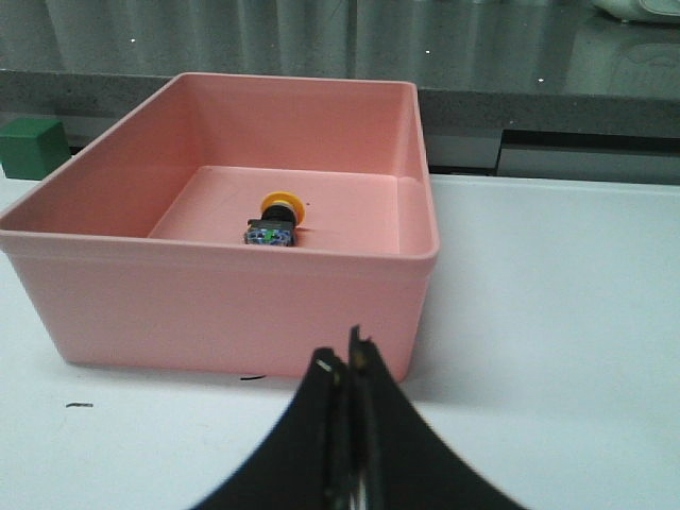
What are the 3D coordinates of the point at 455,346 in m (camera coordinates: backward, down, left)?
(-0.356, 0.071, -0.081)

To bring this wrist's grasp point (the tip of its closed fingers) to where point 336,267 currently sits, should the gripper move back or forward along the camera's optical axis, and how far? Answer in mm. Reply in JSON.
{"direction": "forward", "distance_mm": 153}

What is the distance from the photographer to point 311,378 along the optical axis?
96mm

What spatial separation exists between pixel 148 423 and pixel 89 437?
31mm

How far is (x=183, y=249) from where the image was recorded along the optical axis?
27.0 cm

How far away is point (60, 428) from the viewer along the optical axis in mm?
296

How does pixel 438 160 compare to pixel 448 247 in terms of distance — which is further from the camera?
pixel 438 160

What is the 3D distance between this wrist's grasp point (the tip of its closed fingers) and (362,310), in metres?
0.170

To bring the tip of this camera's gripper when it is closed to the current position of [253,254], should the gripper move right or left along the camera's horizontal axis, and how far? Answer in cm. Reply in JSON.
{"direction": "left", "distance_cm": 4.6}

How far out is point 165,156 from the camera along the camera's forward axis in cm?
49.2

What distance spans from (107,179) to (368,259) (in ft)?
0.759

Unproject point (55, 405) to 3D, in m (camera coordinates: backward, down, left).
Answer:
(-0.309, 0.095, 0.164)

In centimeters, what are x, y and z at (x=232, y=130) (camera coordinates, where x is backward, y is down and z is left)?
(-56.1, -12.0, 11.2)

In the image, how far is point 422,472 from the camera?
0.068 metres

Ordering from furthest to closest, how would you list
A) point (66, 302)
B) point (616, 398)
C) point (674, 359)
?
point (674, 359), point (616, 398), point (66, 302)

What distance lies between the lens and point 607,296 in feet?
1.332

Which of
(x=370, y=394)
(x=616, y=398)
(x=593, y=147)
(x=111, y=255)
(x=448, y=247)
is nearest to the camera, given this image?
(x=370, y=394)

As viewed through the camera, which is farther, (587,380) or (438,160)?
(438,160)

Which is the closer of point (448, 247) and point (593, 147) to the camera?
point (448, 247)

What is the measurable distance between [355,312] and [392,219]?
223 millimetres

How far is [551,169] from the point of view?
58.5 cm

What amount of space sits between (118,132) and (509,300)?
1.071 feet

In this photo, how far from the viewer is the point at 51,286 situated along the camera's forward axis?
0.294 m

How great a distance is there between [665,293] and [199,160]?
18.04 inches

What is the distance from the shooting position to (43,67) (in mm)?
564

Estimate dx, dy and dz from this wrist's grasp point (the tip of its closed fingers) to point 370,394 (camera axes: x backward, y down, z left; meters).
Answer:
(0.027, -0.006, -0.003)

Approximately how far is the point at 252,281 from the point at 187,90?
33.0 cm
